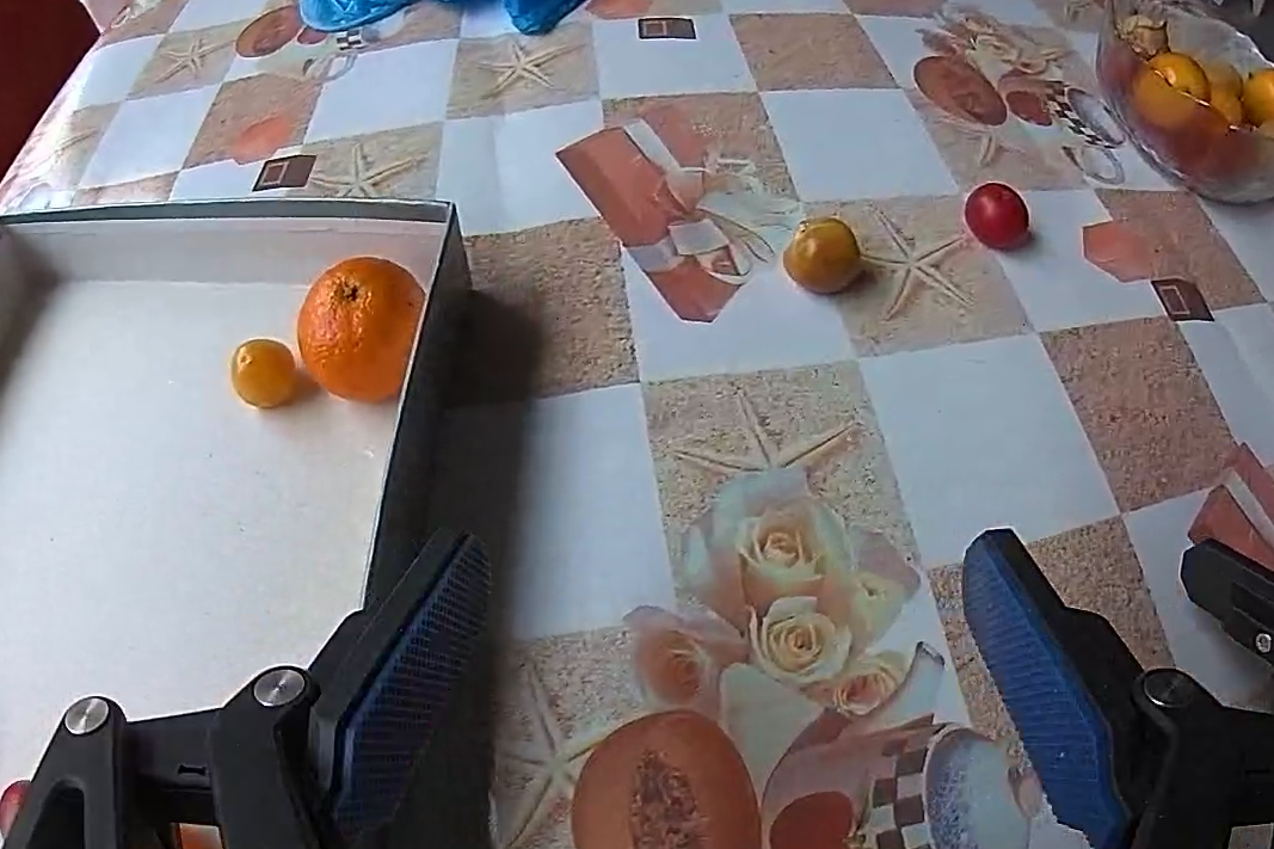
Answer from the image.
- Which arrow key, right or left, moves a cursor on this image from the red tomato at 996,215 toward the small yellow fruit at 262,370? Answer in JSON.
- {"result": "left"}
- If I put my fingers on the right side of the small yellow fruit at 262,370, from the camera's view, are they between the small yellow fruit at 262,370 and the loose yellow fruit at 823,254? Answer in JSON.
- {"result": "yes"}
